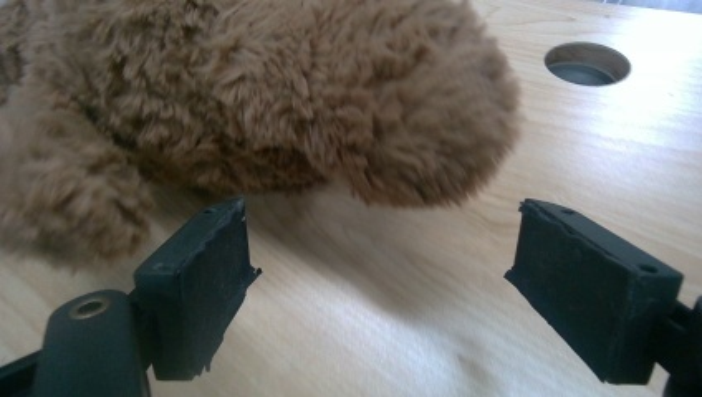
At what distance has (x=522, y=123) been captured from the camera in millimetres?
210

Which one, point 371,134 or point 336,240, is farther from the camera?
point 336,240

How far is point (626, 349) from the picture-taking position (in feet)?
0.223

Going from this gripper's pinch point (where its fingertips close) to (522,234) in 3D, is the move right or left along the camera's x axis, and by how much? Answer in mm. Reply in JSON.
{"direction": "right", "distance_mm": 37}

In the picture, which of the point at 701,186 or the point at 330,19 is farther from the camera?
the point at 701,186

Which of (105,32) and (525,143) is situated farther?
(525,143)

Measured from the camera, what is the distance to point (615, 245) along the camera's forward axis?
7.2 centimetres

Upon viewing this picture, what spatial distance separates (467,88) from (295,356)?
120 mm

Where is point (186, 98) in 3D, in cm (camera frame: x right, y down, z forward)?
(-6.6, -4.0, 14.4)

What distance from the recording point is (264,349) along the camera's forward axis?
14.8cm

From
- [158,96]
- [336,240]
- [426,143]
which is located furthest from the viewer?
[336,240]

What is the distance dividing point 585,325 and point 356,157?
0.266 ft

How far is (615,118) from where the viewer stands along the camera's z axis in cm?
20.3

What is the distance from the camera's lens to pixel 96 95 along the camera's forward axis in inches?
5.76

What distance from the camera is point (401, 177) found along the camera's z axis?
123 millimetres

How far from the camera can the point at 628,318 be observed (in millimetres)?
66

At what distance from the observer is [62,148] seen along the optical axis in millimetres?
135

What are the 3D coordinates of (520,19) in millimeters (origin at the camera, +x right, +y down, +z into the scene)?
(132, -139, 277)

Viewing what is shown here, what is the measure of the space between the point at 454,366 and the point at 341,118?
0.102 m

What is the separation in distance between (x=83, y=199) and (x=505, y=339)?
167 millimetres

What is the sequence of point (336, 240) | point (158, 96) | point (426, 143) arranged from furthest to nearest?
point (336, 240), point (158, 96), point (426, 143)

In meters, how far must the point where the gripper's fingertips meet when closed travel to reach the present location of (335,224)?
0.072

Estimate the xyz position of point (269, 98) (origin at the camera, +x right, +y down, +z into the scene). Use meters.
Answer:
(-0.030, -0.037, 0.133)

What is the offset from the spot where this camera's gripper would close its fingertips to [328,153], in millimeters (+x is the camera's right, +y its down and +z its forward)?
(-17, -23, 18)

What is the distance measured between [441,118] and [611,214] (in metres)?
0.112

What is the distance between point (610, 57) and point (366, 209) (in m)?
0.200

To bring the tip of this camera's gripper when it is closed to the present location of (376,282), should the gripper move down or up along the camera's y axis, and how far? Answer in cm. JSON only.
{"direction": "down", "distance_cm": 3.1}
